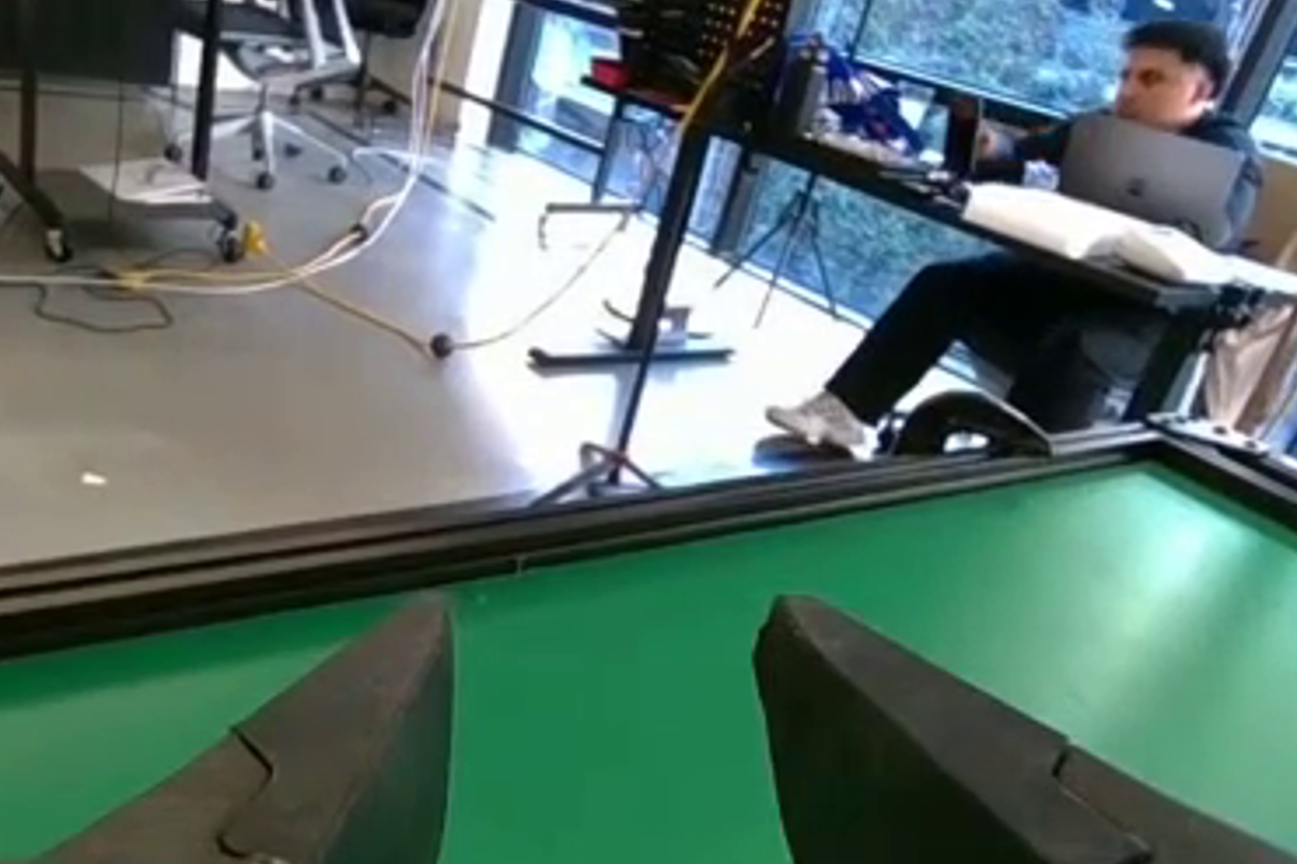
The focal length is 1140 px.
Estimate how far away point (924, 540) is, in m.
0.56
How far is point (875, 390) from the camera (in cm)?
286.7
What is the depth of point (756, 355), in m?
3.40
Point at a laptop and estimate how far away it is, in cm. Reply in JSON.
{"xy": [1158, 176], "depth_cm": 204.7}
